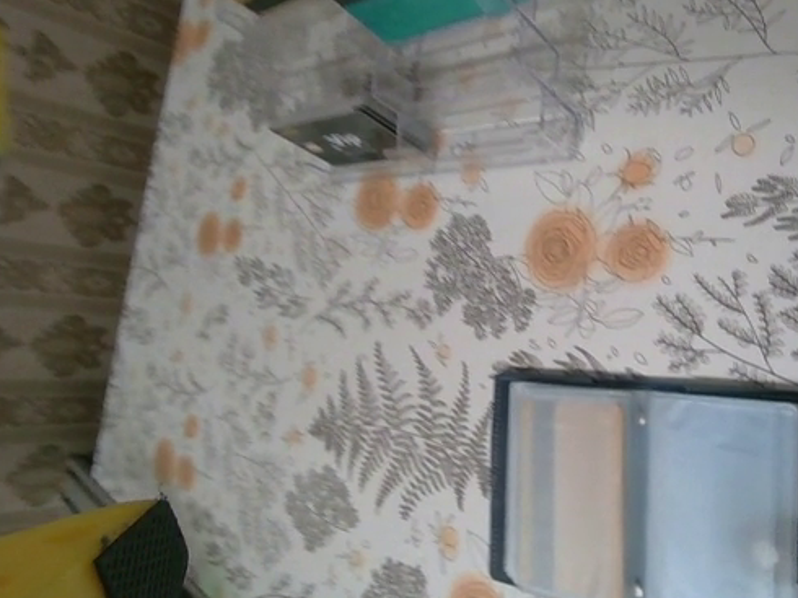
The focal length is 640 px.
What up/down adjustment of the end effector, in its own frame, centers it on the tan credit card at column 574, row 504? down: 140 millimetres
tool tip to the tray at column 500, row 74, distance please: around 304 millimetres
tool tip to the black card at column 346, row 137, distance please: around 329 millimetres
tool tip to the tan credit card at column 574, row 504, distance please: around 207 millimetres
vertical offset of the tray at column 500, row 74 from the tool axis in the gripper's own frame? up: 27 millimetres
